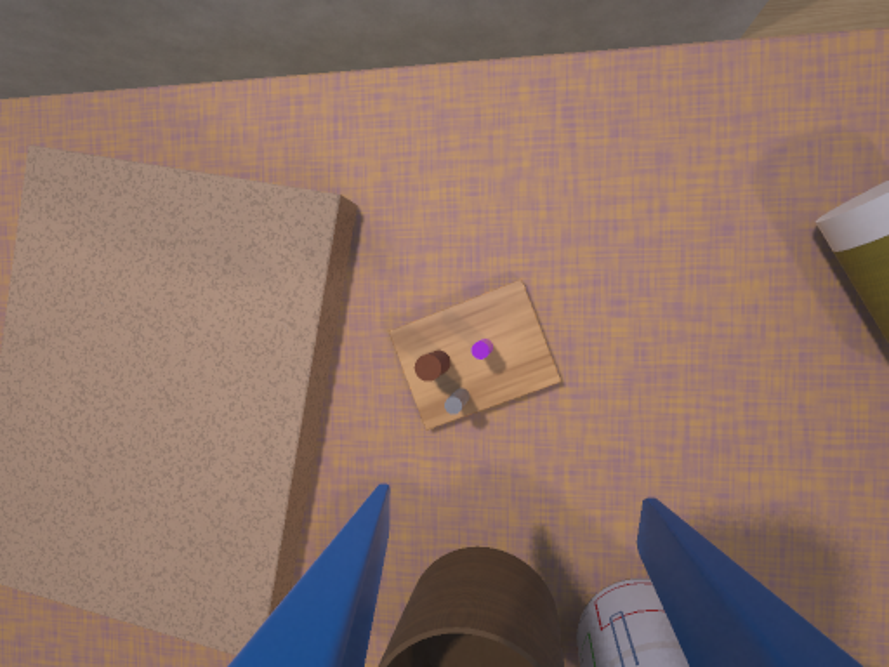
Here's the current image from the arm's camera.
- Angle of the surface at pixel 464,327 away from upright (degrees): 90
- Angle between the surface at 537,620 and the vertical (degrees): 1
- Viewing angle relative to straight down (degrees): 9
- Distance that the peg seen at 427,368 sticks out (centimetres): 3.1
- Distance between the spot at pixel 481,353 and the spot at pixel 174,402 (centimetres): 16.4
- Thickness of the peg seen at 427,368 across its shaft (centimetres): 1.2
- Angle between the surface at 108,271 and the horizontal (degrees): 0
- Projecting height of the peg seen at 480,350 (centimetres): 2.9
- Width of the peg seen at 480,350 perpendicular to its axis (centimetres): 0.8
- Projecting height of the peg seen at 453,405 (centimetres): 3.1
